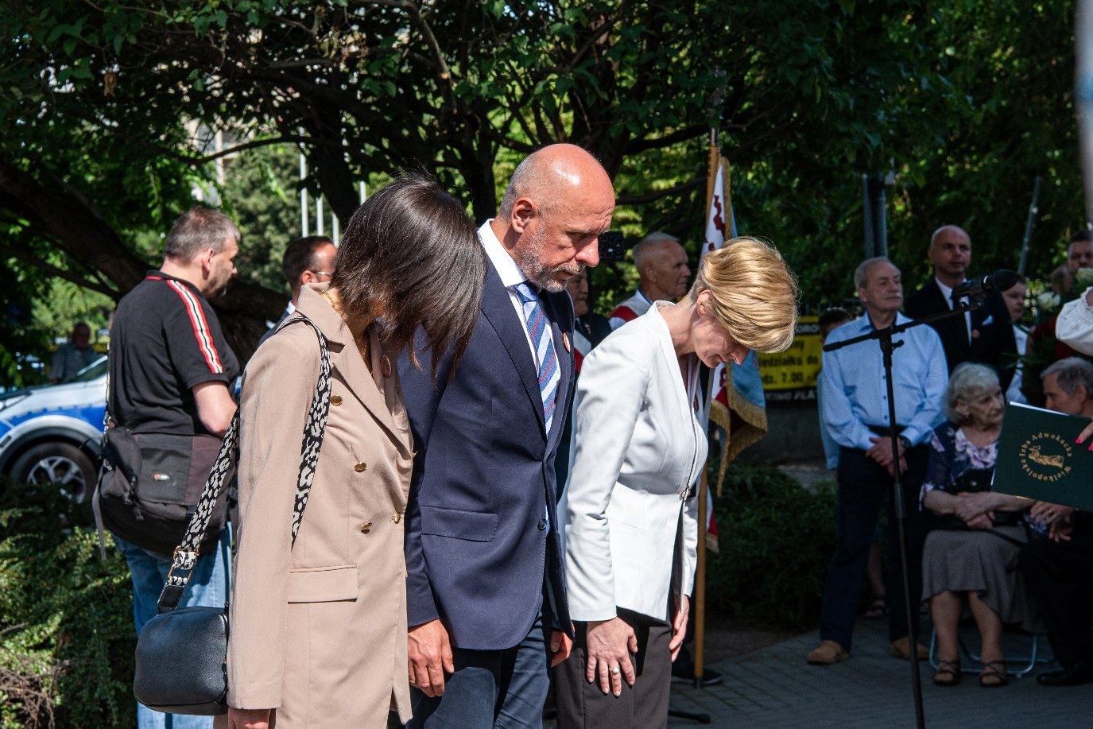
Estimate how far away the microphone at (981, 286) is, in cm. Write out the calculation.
Edges: (951, 297), (1021, 275)
Real size parallel to the image plane ~ 27.8 cm
Size in the image = sqrt((1021 - 951)**2 + (297 - 275)**2) = 73 px
Focal length ~ 1430 px
Depth = focal length * real size / size in the image = 1430 * 27.8 / 73 = 544.6 cm
